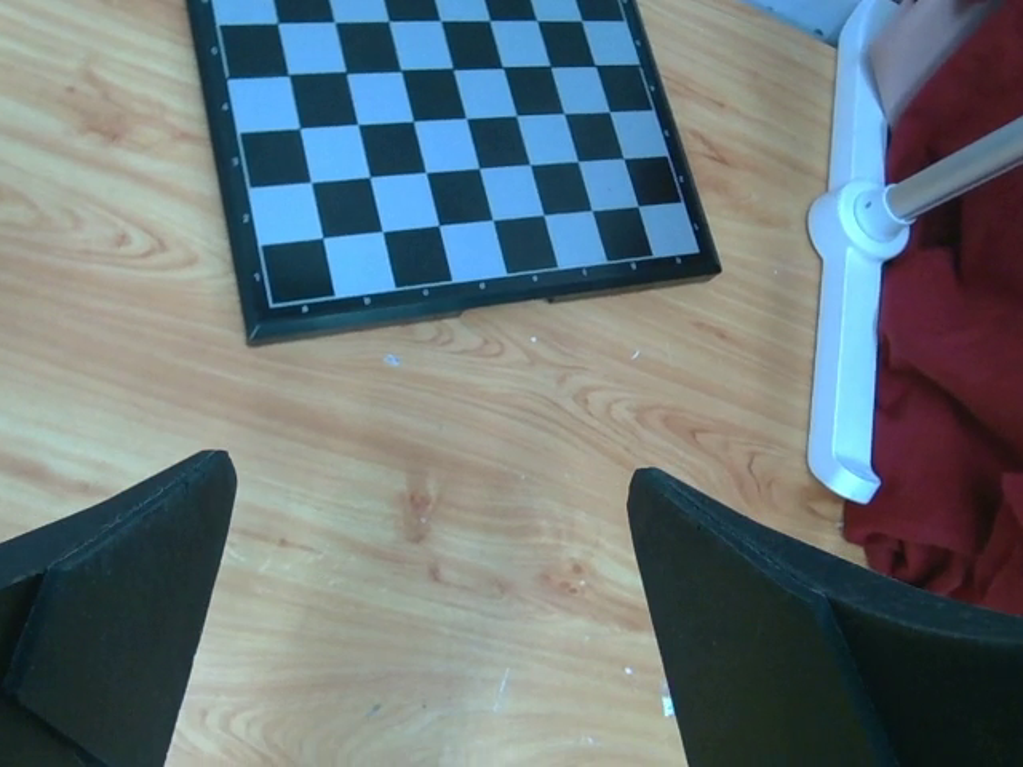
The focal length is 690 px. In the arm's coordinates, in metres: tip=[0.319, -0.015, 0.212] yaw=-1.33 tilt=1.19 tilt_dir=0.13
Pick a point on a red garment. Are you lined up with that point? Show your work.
Red garment: pixel (975, 523)
Where the gripper would land if lowered vertically: (325, 544)
Gap right in the picture ≈ 0.336 m
Gap up in the picture ≈ 0.018 m
Picture right, in the arm's axes = (cos(yaw), sin(yaw)) = (cos(-1.33), sin(-1.33)) = (0.238, -0.971)
Picture up, in the arm's axes = (-sin(yaw), cos(yaw)) = (0.971, 0.238)
Move = gap right × picture right + gap up × picture up = 0.336 × (0.238, -0.971) + 0.018 × (0.971, 0.238) = (0.097, -0.322) m
Target = tip + move = (0.319, -0.015) + (0.097, -0.322) = (0.416, -0.337) m
Distance to move = √(0.097² + (-0.322)²) = 0.336 m
Lined up (within 0.02 m)? 0.336 ≥ 0.02, so no
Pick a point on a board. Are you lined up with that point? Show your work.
Board: pixel (454, 174)
Where the gripper would land if lowered vertically: (325, 544)
Gap right in the picture ≈ 0.056 m
Gap up in the picture ≈ 0.199 m
Picture right, in the arm's axes = (cos(yaw), sin(yaw)) = (cos(-1.33), sin(-1.33)) = (0.238, -0.971)
Picture up, in the arm's axes = (-sin(yaw), cos(yaw)) = (0.971, 0.238)
Move = gap right × picture right + gap up × picture up = 0.056 × (0.238, -0.971) + 0.199 × (0.971, 0.238) = (0.207, -0.007) m
Target = tip + move = (0.319, -0.015) + (0.207, -0.007) = (0.526, -0.022) m
Distance to move = √(0.207² + (-0.007)²) = 0.207 m
Lined up (within 0.02 m)? 0.207 ≥ 0.02, so no
